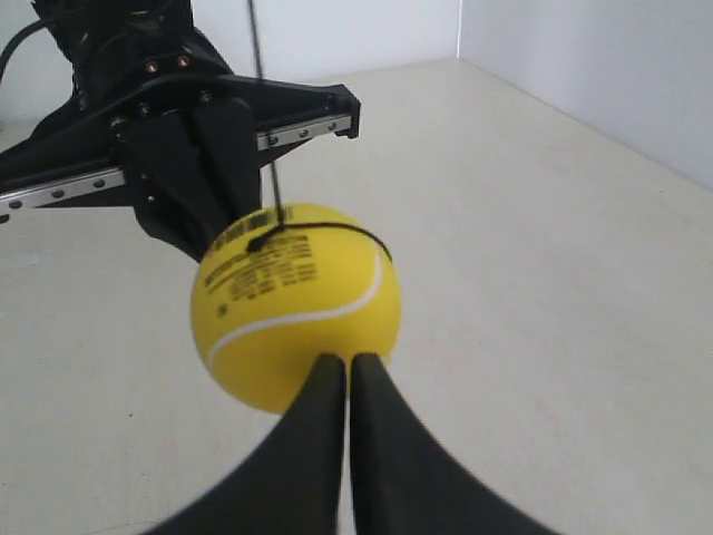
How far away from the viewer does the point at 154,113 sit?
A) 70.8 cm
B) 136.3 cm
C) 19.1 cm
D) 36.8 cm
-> C
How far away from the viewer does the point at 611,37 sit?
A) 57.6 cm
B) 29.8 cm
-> A
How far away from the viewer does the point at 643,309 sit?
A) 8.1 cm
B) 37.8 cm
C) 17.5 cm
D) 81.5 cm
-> B
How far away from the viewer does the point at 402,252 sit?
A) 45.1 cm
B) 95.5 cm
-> A
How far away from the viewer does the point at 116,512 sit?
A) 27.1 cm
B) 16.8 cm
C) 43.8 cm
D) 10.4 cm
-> A
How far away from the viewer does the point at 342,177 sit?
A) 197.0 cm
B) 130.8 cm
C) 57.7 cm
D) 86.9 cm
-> C
